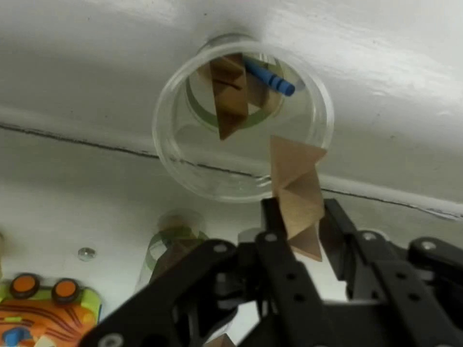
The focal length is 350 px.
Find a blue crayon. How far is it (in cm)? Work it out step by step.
Location: (269, 77)
Edges: (244, 63), (293, 93)
Size in pixels = sqrt((293 - 244)^2 + (93 - 63)^2) = 57 px
Real size: about 3.6 cm
Depth = focal length * real size / size in pixels = 350 * 3.6 / 57 = 22.1 cm
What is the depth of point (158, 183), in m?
0.34
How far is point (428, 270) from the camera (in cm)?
11.5
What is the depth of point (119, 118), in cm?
29.7
